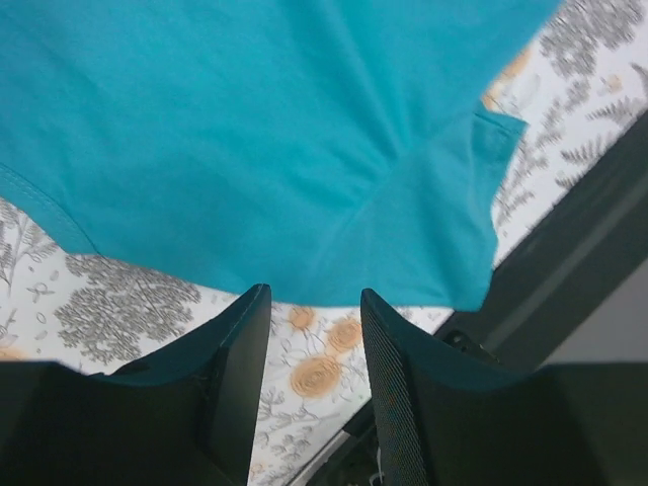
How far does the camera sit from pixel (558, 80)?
26.7 centimetres

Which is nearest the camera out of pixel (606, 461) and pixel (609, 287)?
pixel (606, 461)

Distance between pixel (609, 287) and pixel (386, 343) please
36.4 centimetres

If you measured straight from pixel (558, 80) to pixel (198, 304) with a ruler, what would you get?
28.5 centimetres

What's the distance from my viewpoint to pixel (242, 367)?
9.5 centimetres

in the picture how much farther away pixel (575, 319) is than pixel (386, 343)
26.8 centimetres

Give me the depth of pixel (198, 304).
25.9 centimetres

